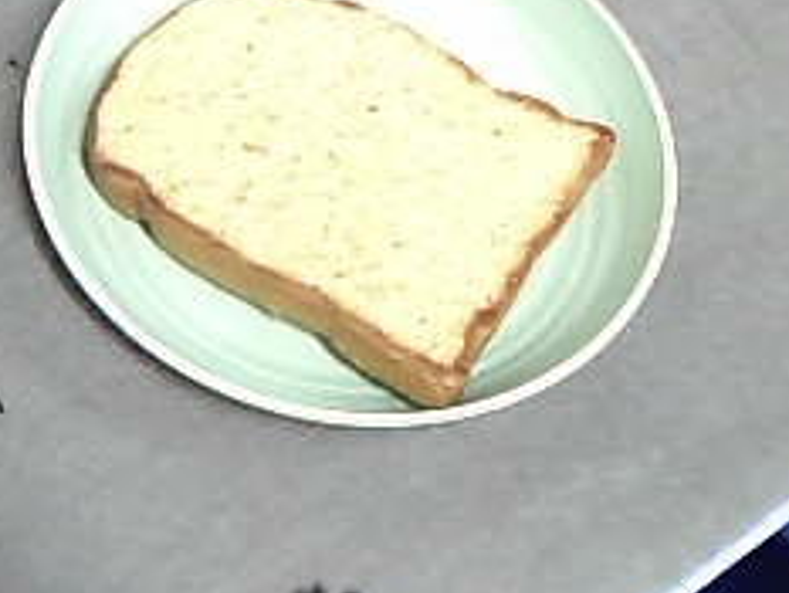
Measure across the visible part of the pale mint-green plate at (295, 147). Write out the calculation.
Actual size ≈ 19.8 cm
Edge pixels: (24, 109), (671, 201)
Size in the image = √((671 − 24)² + (201 − 109)²) = 654 px
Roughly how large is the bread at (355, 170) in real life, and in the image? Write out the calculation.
Actual size ≈ 14.0 cm
Edge pixels: (140, 40), (525, 273)
Size in the image = √((525 − 140)² + (273 − 40)²) = 450 px
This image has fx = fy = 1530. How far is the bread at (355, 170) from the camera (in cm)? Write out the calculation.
Depth = focal length × actual size ÷ size in the image = 1530 × 14.0 ÷ 450 = 47.6 cm
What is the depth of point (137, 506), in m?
0.43
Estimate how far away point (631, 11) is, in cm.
53.6
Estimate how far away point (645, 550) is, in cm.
44.3
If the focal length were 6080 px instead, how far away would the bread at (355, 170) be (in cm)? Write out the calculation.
Depth = focal length × actual size ÷ size in the image = 6080 × 14.0 ÷ 450 = 189.2 cm
